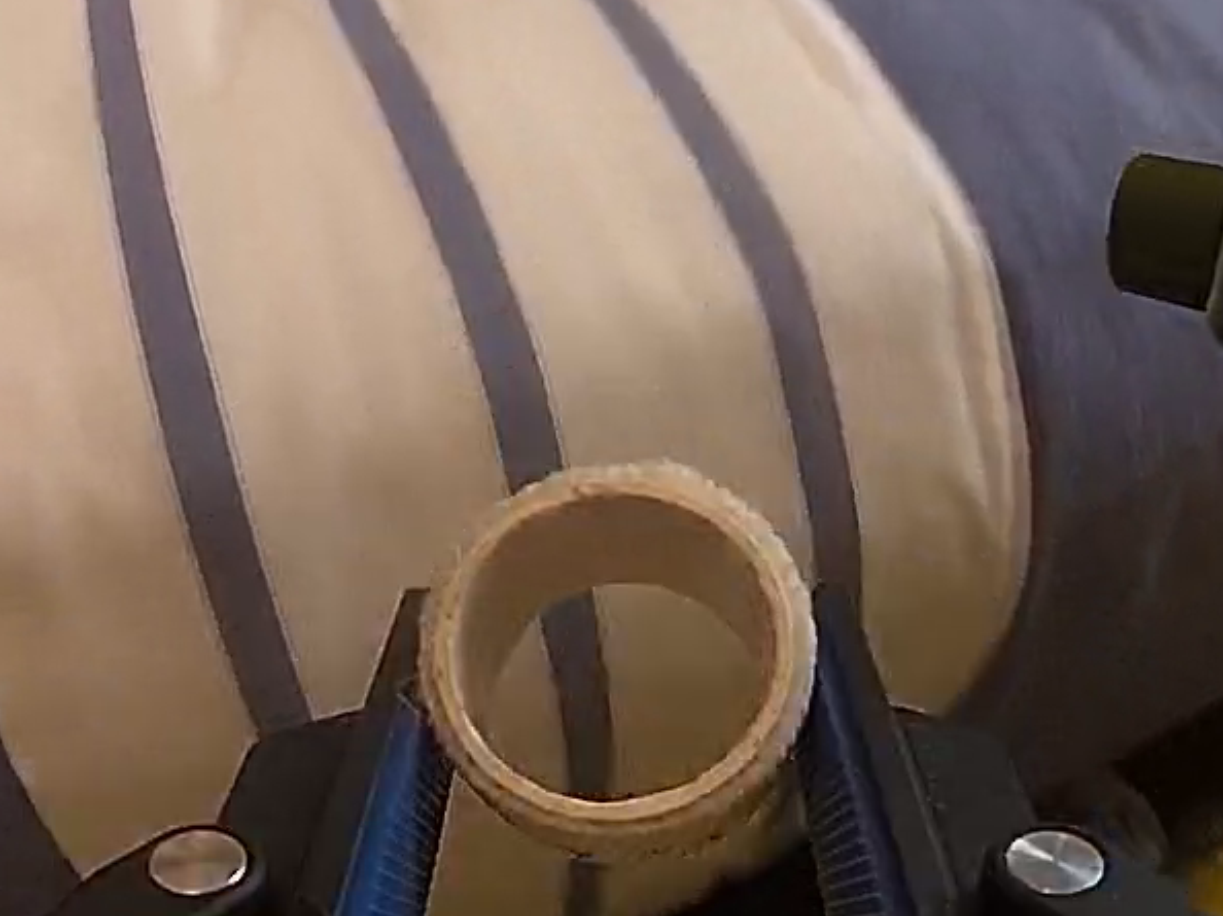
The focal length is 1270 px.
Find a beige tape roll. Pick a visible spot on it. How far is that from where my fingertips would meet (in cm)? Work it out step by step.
Where the fingertips would meet: pixel (630, 638), depth: about 13.1 cm
Beige tape roll: pixel (587, 527), depth: about 11.3 cm
Forward = object depth - fingertip depth = 11.3 - 13.1 = -1.8 cm
Right of the fingertips: about -0.4 cm
Down from the fingertips: about -1.5 cm
Total distance = sqrt(forward^2 + right^2 + down^2) = sqrt((-1.8)^2 + (-0.4)^2 + (-1.5)^2) = 2.4 cm
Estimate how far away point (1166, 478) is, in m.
0.265
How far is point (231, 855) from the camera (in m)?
0.075
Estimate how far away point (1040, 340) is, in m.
0.247
